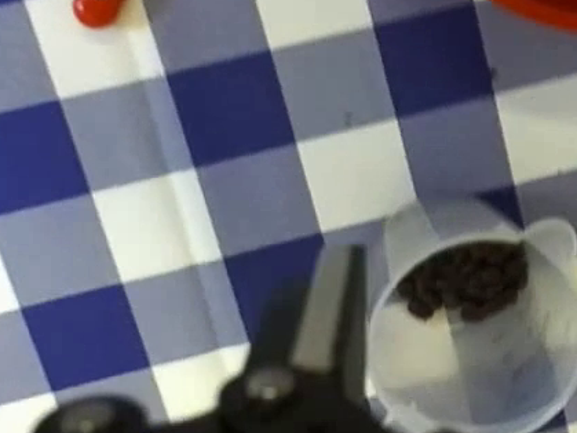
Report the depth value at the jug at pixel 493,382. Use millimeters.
Close to 460mm.
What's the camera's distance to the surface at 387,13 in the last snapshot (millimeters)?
It's 416mm away.
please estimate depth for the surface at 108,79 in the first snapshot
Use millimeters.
Somewhere near 424mm.
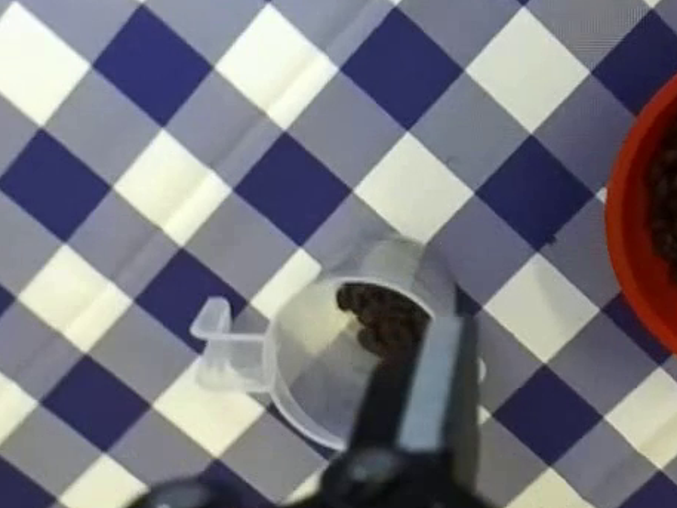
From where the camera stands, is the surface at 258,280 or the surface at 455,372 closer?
The surface at 455,372, it seems.
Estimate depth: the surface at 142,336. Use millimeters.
Estimated at 590mm.
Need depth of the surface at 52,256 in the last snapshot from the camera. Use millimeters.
The surface at 52,256 in the last snapshot sits about 586mm away.
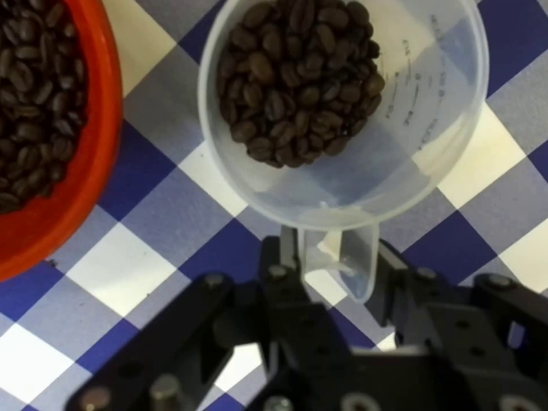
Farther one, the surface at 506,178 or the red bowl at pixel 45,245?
That's the surface at 506,178.
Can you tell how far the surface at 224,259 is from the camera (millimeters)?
Somewhere near 231mm.
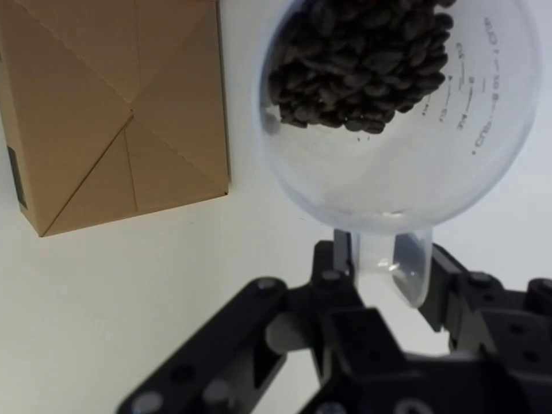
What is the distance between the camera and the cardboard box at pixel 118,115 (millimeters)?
I'd estimate 1105mm.
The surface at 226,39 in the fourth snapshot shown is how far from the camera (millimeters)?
It's 1208mm away.
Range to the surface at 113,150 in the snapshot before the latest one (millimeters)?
That's 149mm.
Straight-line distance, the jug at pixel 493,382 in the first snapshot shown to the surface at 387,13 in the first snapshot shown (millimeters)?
That's roughly 175mm.
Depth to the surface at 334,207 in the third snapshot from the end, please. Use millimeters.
Roughly 545mm from the viewpoint.
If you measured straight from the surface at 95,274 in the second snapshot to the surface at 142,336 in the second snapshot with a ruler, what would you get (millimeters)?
39mm or so.
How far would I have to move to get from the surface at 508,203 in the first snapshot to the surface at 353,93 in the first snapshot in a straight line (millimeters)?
That's roughly 86mm.
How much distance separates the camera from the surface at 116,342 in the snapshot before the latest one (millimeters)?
Estimated at 240mm.
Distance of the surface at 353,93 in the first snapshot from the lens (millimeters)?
Depth: 426mm.
